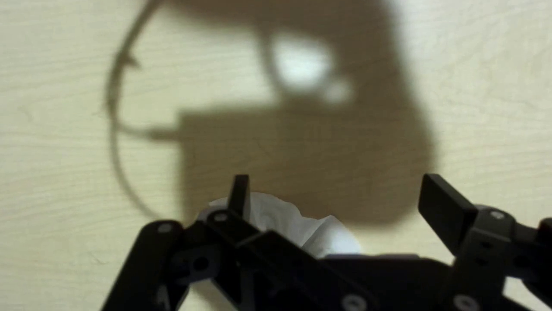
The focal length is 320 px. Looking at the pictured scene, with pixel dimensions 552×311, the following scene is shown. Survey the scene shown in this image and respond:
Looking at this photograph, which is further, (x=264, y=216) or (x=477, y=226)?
(x=264, y=216)

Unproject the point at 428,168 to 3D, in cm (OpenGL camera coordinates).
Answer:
(14.0, -1.2, -29.4)

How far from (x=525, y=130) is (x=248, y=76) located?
0.824 feet

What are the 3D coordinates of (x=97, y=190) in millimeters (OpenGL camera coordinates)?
(-175, -34, -308)

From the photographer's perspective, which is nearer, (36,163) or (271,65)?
(271,65)

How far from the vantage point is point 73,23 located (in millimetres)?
272

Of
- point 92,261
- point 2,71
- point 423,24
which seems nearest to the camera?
point 423,24

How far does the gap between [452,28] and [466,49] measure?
21mm

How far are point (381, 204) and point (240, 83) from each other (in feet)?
0.570

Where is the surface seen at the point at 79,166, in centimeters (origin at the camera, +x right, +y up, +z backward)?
(-18.9, -1.0, -30.3)

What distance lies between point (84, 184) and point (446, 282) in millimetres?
325

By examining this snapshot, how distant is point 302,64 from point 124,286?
23.1 centimetres

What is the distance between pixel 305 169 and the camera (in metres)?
0.297

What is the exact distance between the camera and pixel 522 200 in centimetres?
29.8

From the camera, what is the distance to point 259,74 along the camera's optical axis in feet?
0.908

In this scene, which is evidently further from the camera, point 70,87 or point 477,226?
point 70,87

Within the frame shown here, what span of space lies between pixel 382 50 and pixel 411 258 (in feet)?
0.710

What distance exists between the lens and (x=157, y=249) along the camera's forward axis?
3.81 inches

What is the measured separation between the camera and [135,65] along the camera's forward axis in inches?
10.96

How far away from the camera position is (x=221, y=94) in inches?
11.10

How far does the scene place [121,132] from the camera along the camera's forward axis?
0.962ft

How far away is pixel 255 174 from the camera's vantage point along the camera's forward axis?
30.0 centimetres

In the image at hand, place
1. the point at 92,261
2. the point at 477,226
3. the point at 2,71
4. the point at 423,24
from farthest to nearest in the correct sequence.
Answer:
1. the point at 92,261
2. the point at 2,71
3. the point at 423,24
4. the point at 477,226
